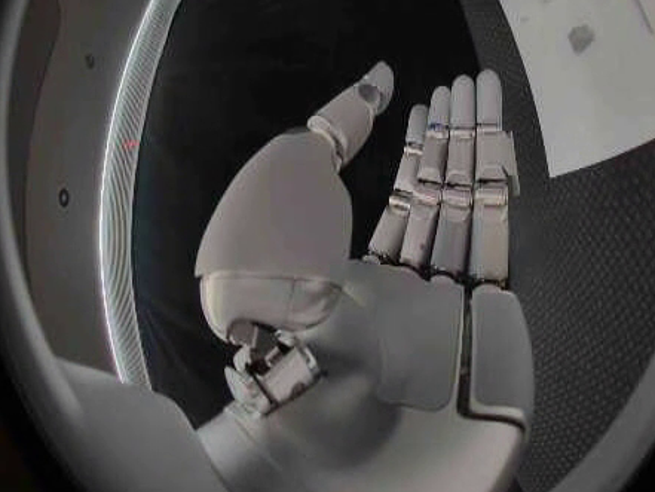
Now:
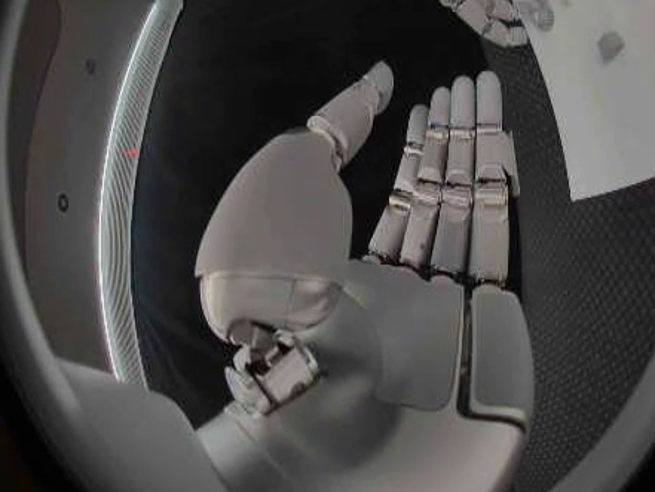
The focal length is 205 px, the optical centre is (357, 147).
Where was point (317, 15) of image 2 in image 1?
[315, 8]
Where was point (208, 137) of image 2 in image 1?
[208, 128]
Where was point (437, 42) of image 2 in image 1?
[432, 35]
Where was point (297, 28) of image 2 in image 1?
[296, 21]
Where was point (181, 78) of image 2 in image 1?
[181, 70]
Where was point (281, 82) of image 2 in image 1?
[280, 74]
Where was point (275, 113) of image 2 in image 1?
[274, 104]
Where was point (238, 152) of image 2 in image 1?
[238, 142]
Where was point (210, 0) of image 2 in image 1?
out of view
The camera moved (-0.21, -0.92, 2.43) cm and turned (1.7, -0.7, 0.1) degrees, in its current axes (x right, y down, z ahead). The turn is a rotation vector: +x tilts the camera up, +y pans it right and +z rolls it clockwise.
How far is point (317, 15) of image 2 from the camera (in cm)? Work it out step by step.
Match in image 1: (315, 8)
Lens distortion: too large to triangulate
Depth ≈ 85.2 cm
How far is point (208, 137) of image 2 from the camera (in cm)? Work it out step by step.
Match in image 1: (208, 128)
Lens distortion: too large to triangulate
Depth ≈ 82.0 cm
